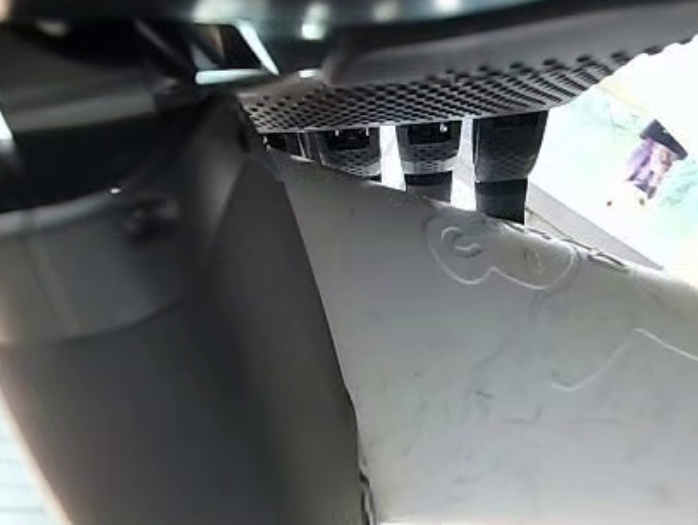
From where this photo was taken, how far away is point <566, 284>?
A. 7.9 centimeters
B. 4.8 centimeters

A

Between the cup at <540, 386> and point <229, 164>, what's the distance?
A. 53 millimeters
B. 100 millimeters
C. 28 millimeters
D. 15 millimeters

A

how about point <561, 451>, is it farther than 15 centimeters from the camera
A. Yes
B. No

B

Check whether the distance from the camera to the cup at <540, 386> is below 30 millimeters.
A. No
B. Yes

A

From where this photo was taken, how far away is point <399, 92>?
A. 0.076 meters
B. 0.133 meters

A

